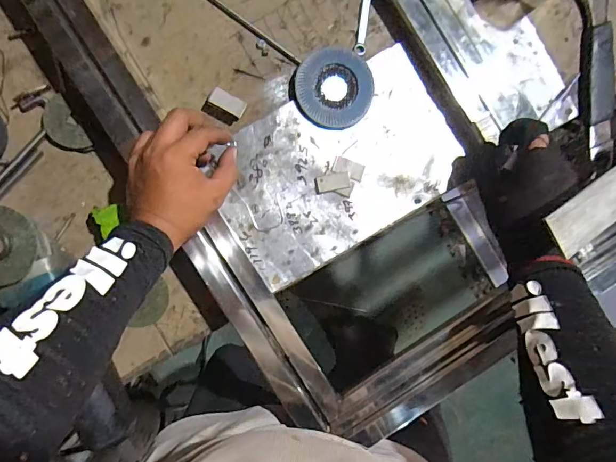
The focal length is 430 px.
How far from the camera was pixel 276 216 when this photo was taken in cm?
52.2

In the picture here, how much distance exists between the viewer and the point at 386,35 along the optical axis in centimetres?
52.9

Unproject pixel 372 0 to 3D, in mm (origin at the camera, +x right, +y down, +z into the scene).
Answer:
(80, -285, 526)

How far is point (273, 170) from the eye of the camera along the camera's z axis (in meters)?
0.519

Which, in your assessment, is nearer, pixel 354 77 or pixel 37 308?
pixel 37 308

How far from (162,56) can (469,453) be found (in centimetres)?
149.9

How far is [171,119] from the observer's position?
41.9cm

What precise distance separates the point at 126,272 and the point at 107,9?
340 millimetres

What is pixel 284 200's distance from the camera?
1.715 ft

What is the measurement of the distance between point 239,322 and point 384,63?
1.169ft

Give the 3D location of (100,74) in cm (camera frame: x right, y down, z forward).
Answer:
(-23.1, -17.4, 47.3)

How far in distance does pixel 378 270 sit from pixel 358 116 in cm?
83.7

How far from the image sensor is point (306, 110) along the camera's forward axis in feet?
1.663

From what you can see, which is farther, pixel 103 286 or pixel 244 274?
pixel 244 274

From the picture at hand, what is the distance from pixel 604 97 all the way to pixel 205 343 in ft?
3.741

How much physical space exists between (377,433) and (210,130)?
1.273 ft

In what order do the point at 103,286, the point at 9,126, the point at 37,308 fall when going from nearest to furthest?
the point at 37,308, the point at 103,286, the point at 9,126

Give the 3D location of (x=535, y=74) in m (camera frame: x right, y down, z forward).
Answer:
(0.282, -0.195, 0.528)

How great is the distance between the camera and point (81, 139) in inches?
19.79

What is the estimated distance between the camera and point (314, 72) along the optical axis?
507mm

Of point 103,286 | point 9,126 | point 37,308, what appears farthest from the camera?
point 9,126

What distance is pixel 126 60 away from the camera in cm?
51.0

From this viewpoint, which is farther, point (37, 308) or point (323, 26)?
point (323, 26)
